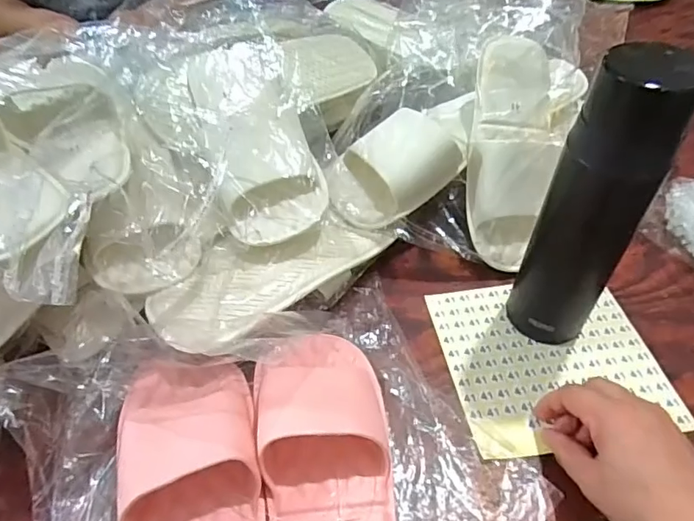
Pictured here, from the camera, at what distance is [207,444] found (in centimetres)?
33.9

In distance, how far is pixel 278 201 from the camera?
460 millimetres

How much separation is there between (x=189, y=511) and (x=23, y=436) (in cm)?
12.2

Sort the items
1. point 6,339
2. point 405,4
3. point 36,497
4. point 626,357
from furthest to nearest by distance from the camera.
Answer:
1. point 405,4
2. point 626,357
3. point 6,339
4. point 36,497

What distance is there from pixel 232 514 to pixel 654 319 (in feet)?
1.282

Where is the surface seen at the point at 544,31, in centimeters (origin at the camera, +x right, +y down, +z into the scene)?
(23.1, -26.9, 61.5)

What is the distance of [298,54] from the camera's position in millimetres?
560

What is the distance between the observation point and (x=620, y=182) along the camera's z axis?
1.085 feet

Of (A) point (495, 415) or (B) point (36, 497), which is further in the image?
(A) point (495, 415)

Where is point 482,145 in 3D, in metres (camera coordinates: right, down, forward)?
(0.127, -0.108, 0.490)

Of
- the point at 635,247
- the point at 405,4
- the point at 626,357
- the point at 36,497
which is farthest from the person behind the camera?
the point at 405,4

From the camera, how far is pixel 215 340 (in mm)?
390

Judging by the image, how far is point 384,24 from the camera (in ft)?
2.156

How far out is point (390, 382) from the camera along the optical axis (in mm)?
419

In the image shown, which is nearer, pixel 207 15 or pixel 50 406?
pixel 50 406

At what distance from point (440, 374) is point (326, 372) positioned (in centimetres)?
9.9

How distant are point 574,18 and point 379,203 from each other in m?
0.374

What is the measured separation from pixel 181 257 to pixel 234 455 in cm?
18.2

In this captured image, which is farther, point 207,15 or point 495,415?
point 207,15

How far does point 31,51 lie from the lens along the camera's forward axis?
17.48 inches

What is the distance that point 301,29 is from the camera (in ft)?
2.090

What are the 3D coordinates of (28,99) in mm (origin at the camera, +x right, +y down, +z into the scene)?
(-321, -161, 500)

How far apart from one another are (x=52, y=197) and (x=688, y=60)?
42.2cm
